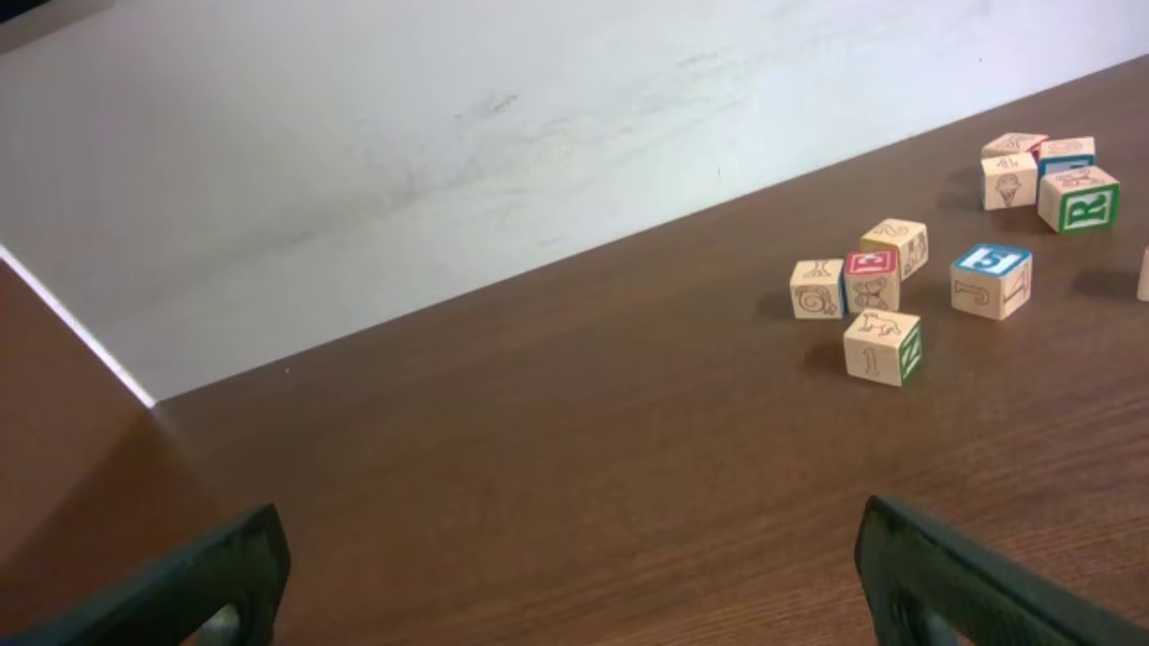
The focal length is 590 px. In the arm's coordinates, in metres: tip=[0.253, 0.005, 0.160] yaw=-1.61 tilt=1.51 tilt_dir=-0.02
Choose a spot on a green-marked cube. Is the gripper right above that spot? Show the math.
Green-marked cube: pixel (880, 347)
Going straight down, the gripper lands: below the picture
Offset right in the picture ≈ 0.126 m
Offset up in the picture ≈ 0.200 m
Picture right, in the arm's axes = (cos(yaw), sin(yaw)) = (cos(-1.61), sin(-1.61)) = (-0.039, -0.999)
Picture up, in the arm's axes = (-sin(yaw), cos(yaw)) = (0.999, -0.039)
Move = offset right · picture right + offset up · picture up = 0.126 · (-0.039, -0.999) + 0.200 · (0.999, -0.039) = (0.195, -0.134) m
Goal = tip + move = (0.253, 0.005) + (0.195, -0.134) = (0.448, -0.129) m
Length of the move = √(0.195² + (-0.134)²) = 0.237 m
Lined up (within 0.02 m)? 0.237 ≥ 0.02, so no
